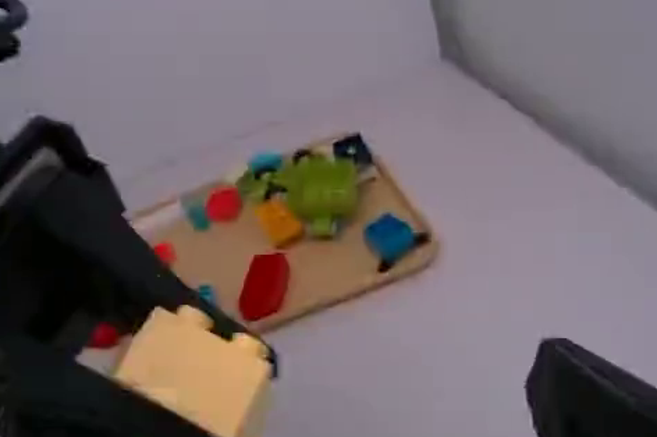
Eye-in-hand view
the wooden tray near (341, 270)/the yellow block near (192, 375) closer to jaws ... The yellow block
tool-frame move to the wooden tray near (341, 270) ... 6.5 cm right, then 22.5 cm down, then 33.9 cm forward
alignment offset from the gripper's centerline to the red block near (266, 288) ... 0.3 cm left, then 22.8 cm down
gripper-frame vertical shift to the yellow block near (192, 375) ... 2.7 cm down
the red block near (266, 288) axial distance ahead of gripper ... 31.5 cm
